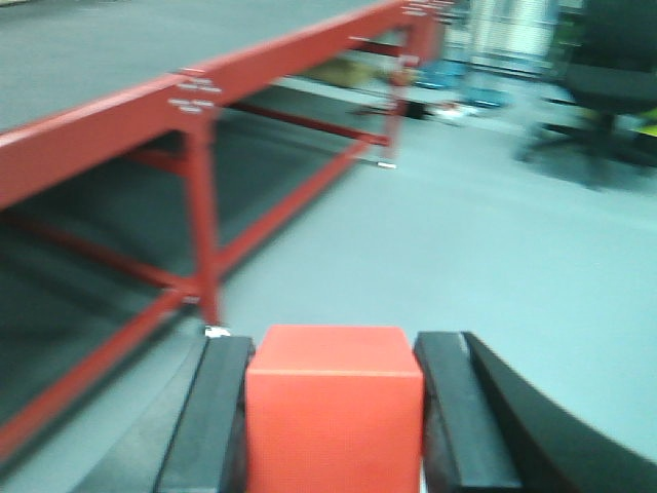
Give me the range from the camera to the red-framed table located at (103,133). A rough figure will do.

~905mm

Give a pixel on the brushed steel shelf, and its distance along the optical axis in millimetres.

brushed steel shelf not found

